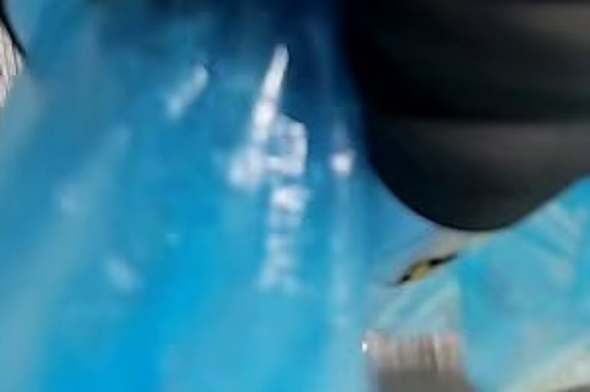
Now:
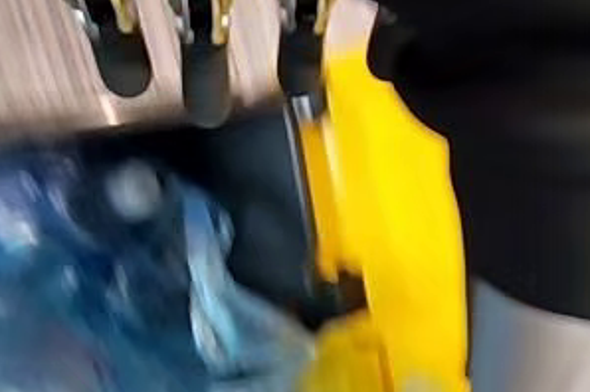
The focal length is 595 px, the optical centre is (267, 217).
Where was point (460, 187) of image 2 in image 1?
on the gripper
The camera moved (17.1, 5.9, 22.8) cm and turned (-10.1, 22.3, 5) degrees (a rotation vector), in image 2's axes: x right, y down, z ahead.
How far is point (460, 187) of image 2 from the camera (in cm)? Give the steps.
In image 1: it moves with the camera, so can't triangulate
Depth by eye ≈ 6.8 cm
